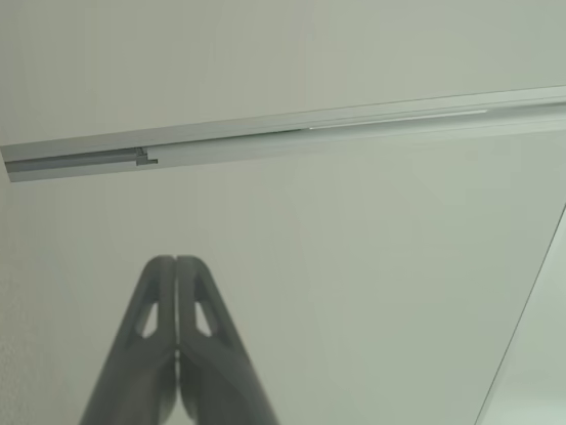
The point at [465, 265] appears at a camera distance of 1051 millimetres.
From the viewpoint of this photo, the point at [369, 232] is 963 millimetres away.
The distance between the lens and the point at [399, 90] is 823 millimetres.
The image puts the point at [467, 122] at a depth of 866 millimetres.
The point at [268, 351] appears at a camera distance of 1073 millimetres.
The distance between the lens and the point at [327, 232] is 943 millimetres.
The point at [312, 245] appears at a camera distance of 949 millimetres.
Straight-line distance, the point at [465, 265] to the point at [327, 232]: 299 millimetres.
